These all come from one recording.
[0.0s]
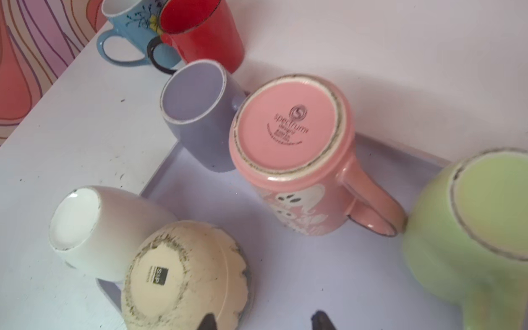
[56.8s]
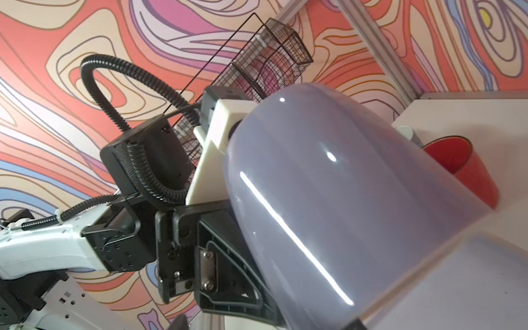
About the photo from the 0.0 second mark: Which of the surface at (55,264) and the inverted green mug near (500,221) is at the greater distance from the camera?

the surface at (55,264)

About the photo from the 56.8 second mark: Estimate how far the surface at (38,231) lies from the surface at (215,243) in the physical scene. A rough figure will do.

27cm

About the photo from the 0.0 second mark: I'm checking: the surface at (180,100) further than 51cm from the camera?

nope

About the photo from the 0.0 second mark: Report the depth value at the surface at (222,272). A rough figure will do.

20cm

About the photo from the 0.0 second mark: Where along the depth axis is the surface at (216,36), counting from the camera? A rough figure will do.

34cm

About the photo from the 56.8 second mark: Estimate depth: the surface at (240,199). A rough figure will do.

11cm

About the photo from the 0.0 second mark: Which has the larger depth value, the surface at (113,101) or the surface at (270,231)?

the surface at (113,101)

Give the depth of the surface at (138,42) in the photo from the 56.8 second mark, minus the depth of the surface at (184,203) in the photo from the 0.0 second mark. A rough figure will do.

34cm

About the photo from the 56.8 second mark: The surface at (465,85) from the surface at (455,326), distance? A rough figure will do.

50cm

